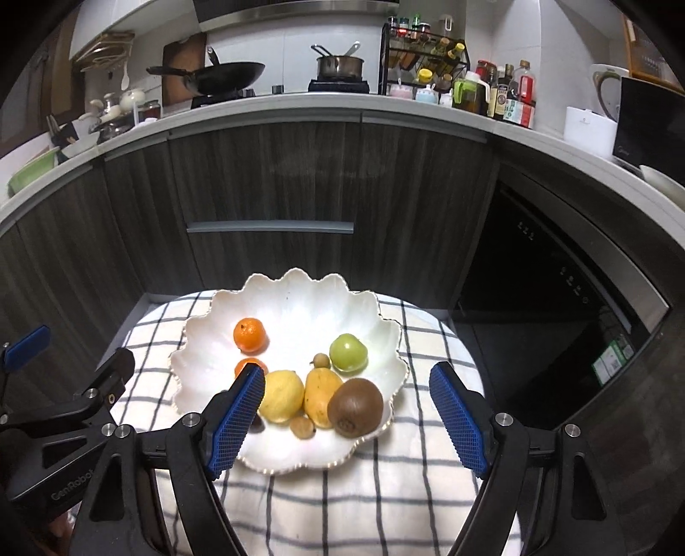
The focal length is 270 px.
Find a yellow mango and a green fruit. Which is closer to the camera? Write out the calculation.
Yellow mango: at (320, 395), depth ~ 27.2 cm
Green fruit: at (347, 351), depth ~ 31.3 cm
Comparison: 27.2 < 31.3
Closer to the camera: yellow mango
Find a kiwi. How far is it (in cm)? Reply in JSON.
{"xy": [355, 406], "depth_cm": 22.6}
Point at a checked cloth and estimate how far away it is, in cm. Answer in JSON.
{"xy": [385, 491], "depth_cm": 22.4}
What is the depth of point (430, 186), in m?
0.689
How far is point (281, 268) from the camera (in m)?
0.896
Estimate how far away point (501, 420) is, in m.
0.071
